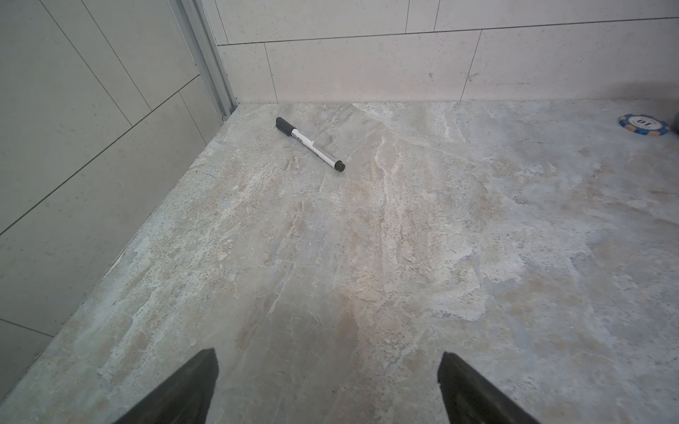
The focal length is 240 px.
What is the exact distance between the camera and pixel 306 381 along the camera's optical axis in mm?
149

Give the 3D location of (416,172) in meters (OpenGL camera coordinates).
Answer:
(0.097, 0.054, -0.262)

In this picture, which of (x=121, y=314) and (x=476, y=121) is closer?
(x=121, y=314)

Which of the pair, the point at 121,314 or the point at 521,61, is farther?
the point at 521,61

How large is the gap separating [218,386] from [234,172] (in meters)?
0.21

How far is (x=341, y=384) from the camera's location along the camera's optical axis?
146mm

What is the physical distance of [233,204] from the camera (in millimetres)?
257

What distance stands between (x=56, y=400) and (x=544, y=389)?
308mm

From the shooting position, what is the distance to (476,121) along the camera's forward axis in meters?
0.31

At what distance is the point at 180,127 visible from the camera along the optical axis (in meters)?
0.36

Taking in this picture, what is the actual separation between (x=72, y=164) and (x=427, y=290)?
353mm

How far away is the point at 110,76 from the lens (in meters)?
0.26

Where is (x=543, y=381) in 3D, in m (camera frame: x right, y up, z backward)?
(0.127, -0.086, -0.139)

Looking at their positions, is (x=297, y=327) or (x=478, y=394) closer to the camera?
(x=478, y=394)

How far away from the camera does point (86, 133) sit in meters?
0.25

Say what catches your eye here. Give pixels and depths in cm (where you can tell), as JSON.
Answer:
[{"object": "poker chip", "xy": [644, 124]}, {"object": "black marker pen", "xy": [310, 144], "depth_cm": 29.9}]

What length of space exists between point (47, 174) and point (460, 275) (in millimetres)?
375

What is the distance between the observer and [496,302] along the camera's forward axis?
0.17 m
